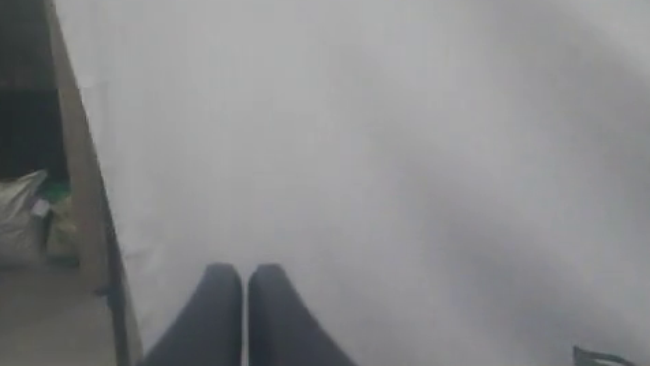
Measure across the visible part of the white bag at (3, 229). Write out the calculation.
Actual size: about 41.1 cm
Endpoints: (2, 265), (5, 182)
Size in pixels = sqrt((5 - 2)^2 + (265 - 182)^2) = 83 px
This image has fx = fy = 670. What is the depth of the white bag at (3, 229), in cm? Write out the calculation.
Distance from the camera = focal length * actual size / size in pixels = 670 * 41.1 / 83 = 331.8 cm
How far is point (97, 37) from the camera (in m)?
1.006
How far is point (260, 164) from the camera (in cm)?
100.3
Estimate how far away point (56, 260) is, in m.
3.258
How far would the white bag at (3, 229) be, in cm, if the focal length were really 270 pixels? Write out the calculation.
Distance from the camera = focal length * actual size / size in pixels = 270 * 41.1 / 83 = 133.7 cm
